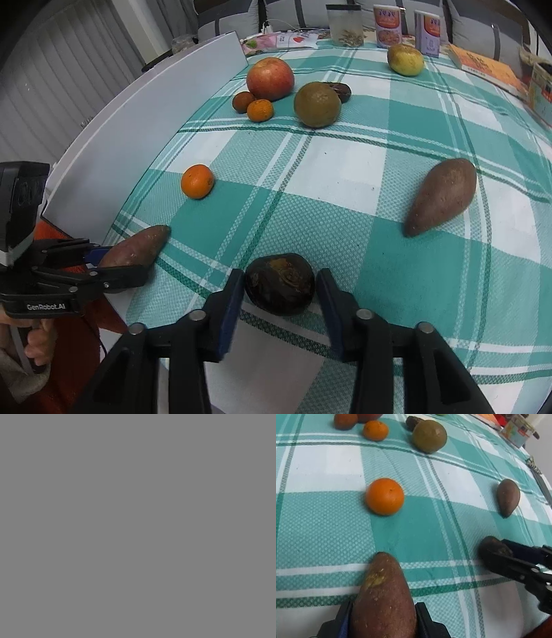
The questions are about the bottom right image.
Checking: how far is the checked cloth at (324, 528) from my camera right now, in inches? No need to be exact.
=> 5 in
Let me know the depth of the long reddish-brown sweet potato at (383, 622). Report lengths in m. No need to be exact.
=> 0.08 m
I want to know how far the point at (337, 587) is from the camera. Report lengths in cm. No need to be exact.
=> 11 cm
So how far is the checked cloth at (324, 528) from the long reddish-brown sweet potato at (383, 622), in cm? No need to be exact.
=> 9 cm
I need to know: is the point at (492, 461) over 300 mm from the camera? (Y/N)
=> Y
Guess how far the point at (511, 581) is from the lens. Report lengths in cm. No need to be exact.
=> 20 cm
